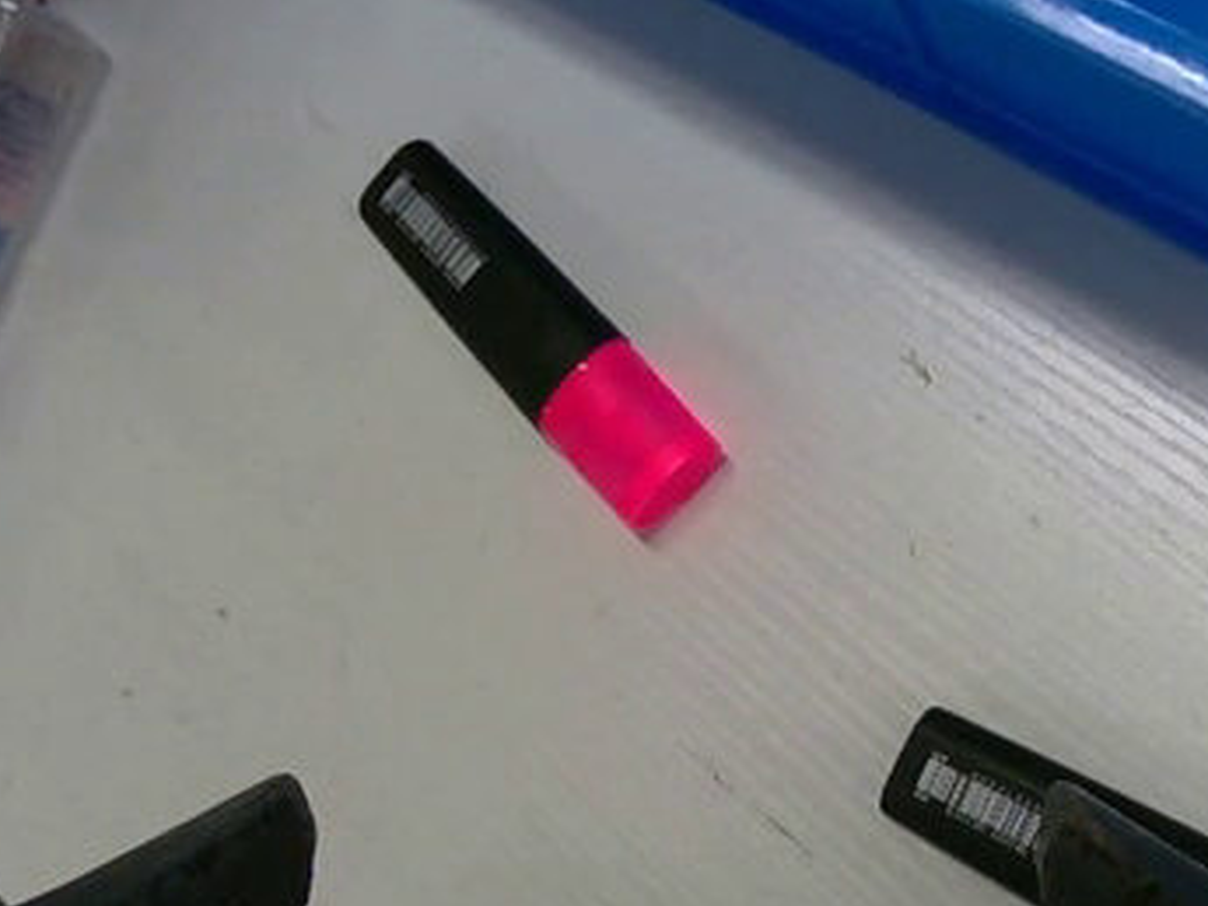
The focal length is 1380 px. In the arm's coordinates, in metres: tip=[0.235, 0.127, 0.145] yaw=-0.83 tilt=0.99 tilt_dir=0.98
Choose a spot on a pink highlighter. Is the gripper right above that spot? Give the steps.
Pink highlighter: at (582, 386)
Where the gripper would land: (907, 784)
Gap right in the picture ≈ -0.067 m
Gap up in the picture ≈ 0.081 m
Picture right, in the arm's axes = (cos(yaw), sin(yaw)) = (cos(-0.83), sin(-0.83)) = (0.675, -0.738)
Picture up, in the arm's axes = (-sin(yaw), cos(yaw)) = (0.738, 0.675)
Move = gap right × picture right + gap up × picture up = -0.067 × (0.675, -0.738) + 0.081 × (0.738, 0.675) = (0.015, 0.104) m
New position = tip + move = (0.235, 0.127) + (0.015, 0.104) = (0.250, 0.231) m
Distance to move = √(0.015² + 0.104²) = 0.105 m
Lined up (within 0.02 m)? 0.105 ≥ 0.02, so no
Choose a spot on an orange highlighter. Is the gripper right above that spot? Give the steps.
Orange highlighter: at (964, 788)
Where the gripper would land: (907, 784)
Gap right in the picture ≈ 0.011 m
Gap up in the picture ≈ -0.001 m
Picture right, in the arm's axes = (cos(yaw), sin(yaw)) = (cos(-0.83), sin(-0.83)) = (0.675, -0.738)
Picture up, in the arm's axes = (-sin(yaw), cos(yaw)) = (0.738, 0.675)
Move = gap right × picture right + gap up × picture up = 0.011 × (0.675, -0.738) + (-0.001) × (0.738, 0.675) = (0.007, -0.009) m
New position = tip + move = (0.235, 0.127) + (0.007, -0.009) = (0.242, 0.118) m
Distance to move = √(0.007² + (-0.009)²) = 0.011 m
Lined up (within 0.02 m)? 0.011 < 0.02, so yes
